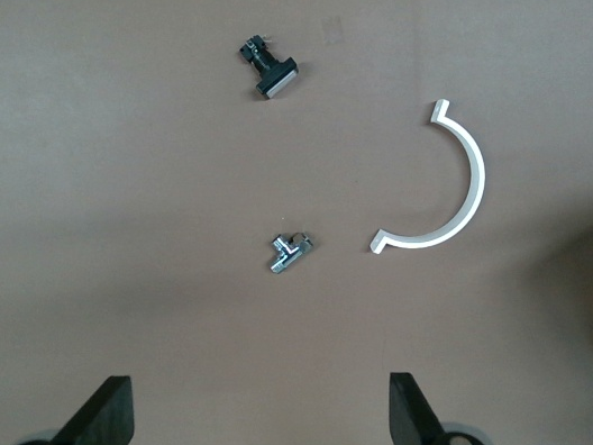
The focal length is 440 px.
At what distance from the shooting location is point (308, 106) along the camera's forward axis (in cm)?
50.5

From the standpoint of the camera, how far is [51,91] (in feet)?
1.62

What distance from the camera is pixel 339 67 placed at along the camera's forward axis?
496mm

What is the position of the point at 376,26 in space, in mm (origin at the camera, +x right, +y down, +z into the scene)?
(90, -221, 488)

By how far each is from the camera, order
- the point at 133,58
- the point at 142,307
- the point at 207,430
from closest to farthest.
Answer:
the point at 133,58 < the point at 142,307 < the point at 207,430

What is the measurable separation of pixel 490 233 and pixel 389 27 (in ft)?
0.90

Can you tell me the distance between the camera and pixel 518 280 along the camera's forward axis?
55.6 cm

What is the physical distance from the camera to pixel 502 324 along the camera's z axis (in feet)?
1.87

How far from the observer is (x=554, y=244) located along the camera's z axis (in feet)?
1.80

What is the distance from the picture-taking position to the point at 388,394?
58.6cm

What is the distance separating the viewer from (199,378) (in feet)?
1.89

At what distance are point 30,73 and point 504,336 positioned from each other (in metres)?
0.67

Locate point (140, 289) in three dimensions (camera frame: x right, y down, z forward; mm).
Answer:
(-197, 85, 547)

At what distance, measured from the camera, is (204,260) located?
54.1 cm

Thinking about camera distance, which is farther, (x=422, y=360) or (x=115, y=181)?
(x=422, y=360)

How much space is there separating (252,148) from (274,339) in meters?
0.25

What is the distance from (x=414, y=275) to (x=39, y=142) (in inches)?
19.02

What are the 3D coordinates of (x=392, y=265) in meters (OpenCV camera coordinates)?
(0.120, 0.054, 0.548)

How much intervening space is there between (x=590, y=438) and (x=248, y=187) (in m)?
0.59

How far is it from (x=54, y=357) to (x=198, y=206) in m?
0.28

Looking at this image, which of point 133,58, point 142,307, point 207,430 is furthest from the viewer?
point 207,430

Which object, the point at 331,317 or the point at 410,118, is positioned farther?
the point at 331,317
